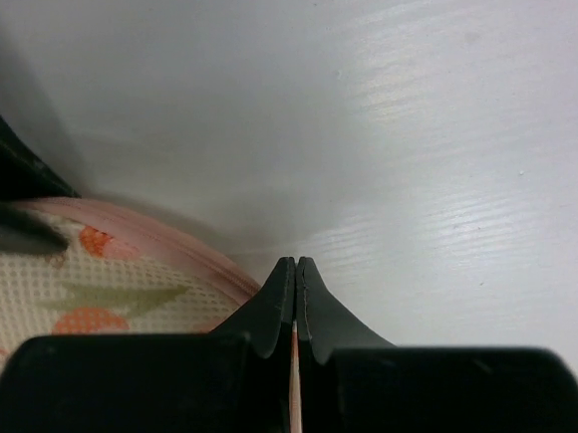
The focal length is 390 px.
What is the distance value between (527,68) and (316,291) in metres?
0.10

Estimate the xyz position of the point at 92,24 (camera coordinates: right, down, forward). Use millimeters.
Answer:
(-65, -63, 127)

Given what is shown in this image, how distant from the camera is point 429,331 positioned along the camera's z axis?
17.7cm

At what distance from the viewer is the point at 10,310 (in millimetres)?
157

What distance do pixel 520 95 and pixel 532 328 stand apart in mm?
107

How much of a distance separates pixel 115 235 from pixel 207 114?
0.181 ft

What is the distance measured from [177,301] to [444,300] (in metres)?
0.11

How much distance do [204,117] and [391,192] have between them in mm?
74

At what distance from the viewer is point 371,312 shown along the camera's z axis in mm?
173

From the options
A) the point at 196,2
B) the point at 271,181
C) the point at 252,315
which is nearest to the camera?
the point at 252,315

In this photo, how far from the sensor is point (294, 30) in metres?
0.13

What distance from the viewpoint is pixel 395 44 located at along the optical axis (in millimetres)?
126

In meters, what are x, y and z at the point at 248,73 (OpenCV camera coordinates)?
(-0.014, -0.049, 0.132)

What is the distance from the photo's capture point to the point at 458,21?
0.12m

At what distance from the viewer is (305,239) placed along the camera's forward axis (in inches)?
6.25

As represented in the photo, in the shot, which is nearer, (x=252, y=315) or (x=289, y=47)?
(x=252, y=315)

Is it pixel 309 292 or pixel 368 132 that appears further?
pixel 368 132

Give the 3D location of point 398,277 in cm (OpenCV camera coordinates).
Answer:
(4.6, 2.6, 16.5)

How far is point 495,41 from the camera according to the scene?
0.408 feet

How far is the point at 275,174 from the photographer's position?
0.15 meters

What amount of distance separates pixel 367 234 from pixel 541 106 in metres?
0.08

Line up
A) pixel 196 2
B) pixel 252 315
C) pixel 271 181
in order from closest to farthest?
pixel 252 315, pixel 196 2, pixel 271 181
